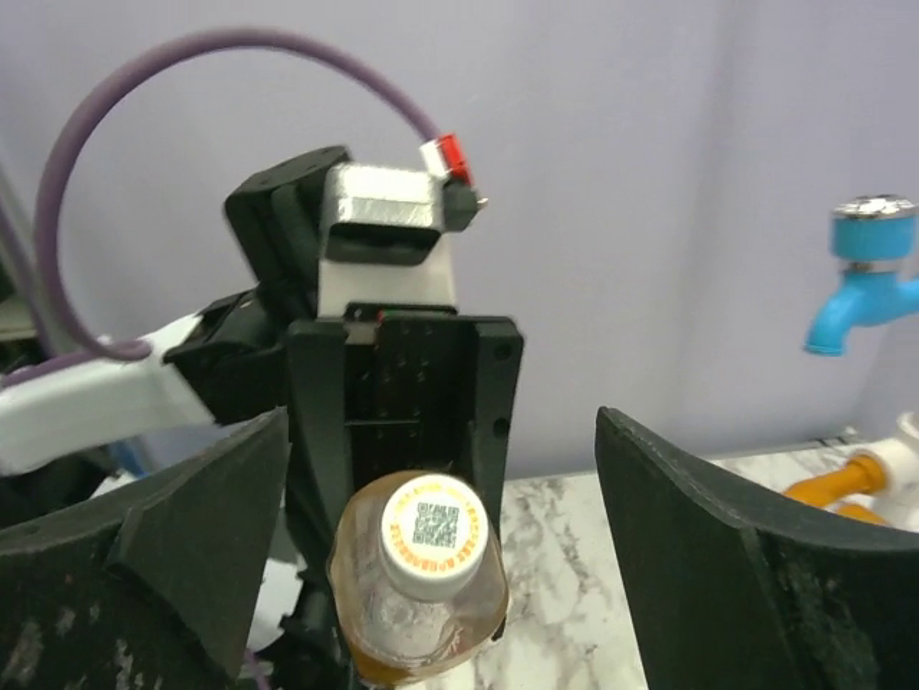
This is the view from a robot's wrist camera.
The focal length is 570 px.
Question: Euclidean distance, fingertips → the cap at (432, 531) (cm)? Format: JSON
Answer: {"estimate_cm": 2.9}

